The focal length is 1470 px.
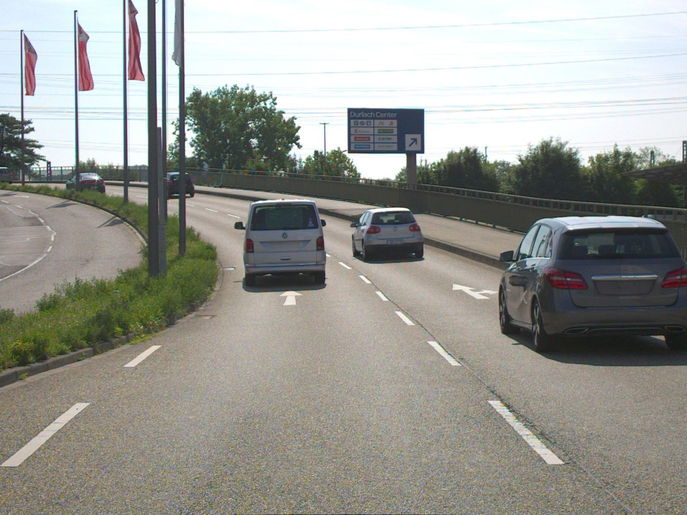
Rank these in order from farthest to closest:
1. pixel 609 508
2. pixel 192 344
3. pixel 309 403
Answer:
pixel 192 344 → pixel 309 403 → pixel 609 508

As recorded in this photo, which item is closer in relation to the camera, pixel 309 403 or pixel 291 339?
pixel 309 403

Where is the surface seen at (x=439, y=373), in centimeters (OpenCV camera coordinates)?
(88, 106, 1350)

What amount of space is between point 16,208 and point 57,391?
190ft

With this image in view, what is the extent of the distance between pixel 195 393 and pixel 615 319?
5312 millimetres

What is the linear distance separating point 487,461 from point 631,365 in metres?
5.41

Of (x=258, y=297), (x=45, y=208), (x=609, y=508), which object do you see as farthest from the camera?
(x=45, y=208)

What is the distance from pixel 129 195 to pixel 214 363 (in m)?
58.7

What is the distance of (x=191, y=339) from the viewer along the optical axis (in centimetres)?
1714

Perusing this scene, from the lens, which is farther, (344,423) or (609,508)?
(344,423)

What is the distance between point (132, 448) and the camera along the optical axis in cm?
954

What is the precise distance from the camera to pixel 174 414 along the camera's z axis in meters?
10.9

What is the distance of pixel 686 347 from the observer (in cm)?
1584

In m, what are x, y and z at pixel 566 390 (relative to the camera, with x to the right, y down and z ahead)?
(1.86, 1.10, 12.27)

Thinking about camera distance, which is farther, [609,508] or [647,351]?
[647,351]

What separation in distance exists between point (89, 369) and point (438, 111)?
5358cm

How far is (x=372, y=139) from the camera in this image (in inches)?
2584

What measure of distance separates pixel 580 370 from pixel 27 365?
5215mm

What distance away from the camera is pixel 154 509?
761 cm

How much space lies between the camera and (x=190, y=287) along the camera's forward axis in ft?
76.5

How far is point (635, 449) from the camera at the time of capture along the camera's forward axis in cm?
950

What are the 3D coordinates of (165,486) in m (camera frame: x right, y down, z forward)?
(-1.00, 1.27, 8.23)

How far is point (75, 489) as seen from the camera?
8114 mm
